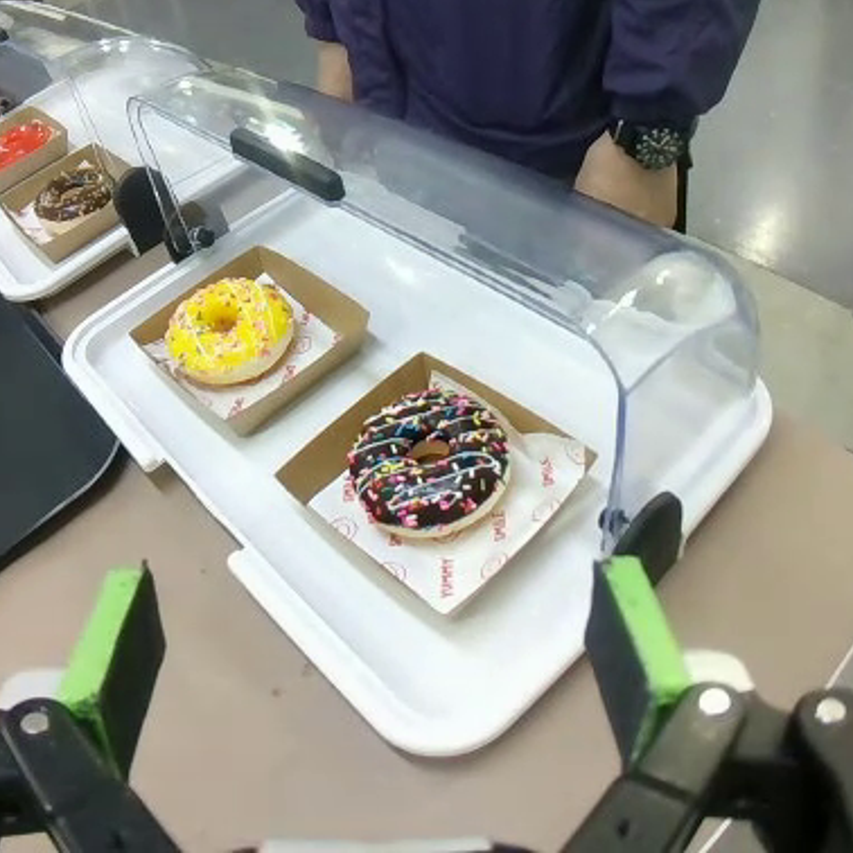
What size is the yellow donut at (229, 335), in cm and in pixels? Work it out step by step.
Real span ~ 9.0 cm
Opposite edges: (167, 347), (292, 316)
Apparent span = sqrt((292 - 167)**2 + (347 - 316)**2) = 129 px
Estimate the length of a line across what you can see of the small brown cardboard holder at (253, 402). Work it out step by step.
Real span ~ 12.8 cm
Opposite edges: (181, 390), (321, 280)
Apparent span = sqrt((321 - 181)**2 + (390 - 280)**2) = 178 px
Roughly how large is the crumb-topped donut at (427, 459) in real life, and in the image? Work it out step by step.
Real span ~ 9.1 cm
Opposite edges: (359, 499), (503, 427)
Apparent span = sqrt((503 - 359)**2 + (499 - 427)**2) = 161 px
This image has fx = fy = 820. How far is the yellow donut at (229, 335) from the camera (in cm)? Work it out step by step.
Depth = focal length * real span / apparent span = 820 * 9.0 / 129 = 57.2 cm
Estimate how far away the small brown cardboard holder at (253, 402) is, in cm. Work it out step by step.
Depth = focal length * real span / apparent span = 820 * 12.8 / 178 = 59.0 cm
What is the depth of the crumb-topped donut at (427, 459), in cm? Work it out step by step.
Depth = focal length * real span / apparent span = 820 * 9.1 / 161 = 46.3 cm
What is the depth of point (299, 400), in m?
0.554
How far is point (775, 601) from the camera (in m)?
0.360
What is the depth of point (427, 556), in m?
0.430
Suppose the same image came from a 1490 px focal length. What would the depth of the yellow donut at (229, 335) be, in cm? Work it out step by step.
Depth = focal length * real span / apparent span = 1490 * 9.0 / 129 = 104.0 cm
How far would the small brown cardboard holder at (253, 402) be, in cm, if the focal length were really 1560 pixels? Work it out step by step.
Depth = focal length * real span / apparent span = 1560 * 12.8 / 178 = 112.2 cm
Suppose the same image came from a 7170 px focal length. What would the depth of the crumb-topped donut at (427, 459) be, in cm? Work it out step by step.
Depth = focal length * real span / apparent span = 7170 * 9.1 / 161 = 405.3 cm
